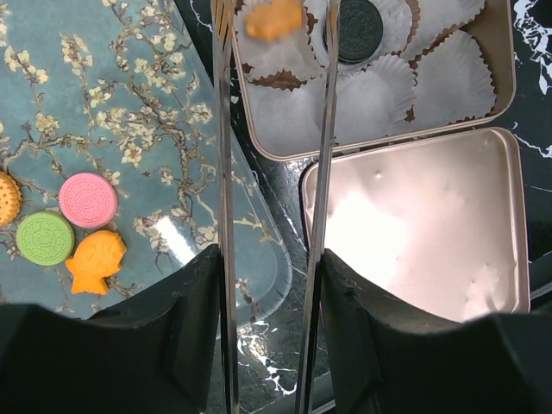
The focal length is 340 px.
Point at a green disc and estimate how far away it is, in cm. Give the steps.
Pixel: (45, 237)
Endpoints: (16, 238), (74, 238)
Span in pixels = 74 − 16 = 58 px
Actual span ≈ 4.5 cm
Distance from the camera = focal length × actual span / span in pixels = 340 × 4.5 / 58 = 26.4 cm
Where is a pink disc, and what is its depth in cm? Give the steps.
Pixel: (87, 194)
Endpoints: (59, 200), (116, 200)
Span in pixels = 116 − 59 = 57 px
Actual span ≈ 4.5 cm
Distance from the camera = focal length × actual span / span in pixels = 340 × 4.5 / 57 = 26.8 cm
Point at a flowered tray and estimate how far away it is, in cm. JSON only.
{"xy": [106, 90], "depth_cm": 26.2}
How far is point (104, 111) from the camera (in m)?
0.264
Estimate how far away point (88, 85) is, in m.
0.261
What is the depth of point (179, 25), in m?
0.259
